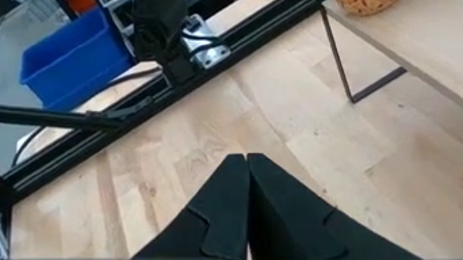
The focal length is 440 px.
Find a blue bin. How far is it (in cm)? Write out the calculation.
Pixel: (73, 61)
Edges: (31, 90), (120, 35)
Span in pixels = √((120 - 31)² + (90 - 35)²) = 105 px
Real span ≈ 52.6 cm
Depth = focal length × real span / span in pixels = 440 × 52.6 / 105 = 220.4 cm
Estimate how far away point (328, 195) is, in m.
0.467
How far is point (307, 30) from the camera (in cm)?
69.9
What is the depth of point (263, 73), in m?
0.669
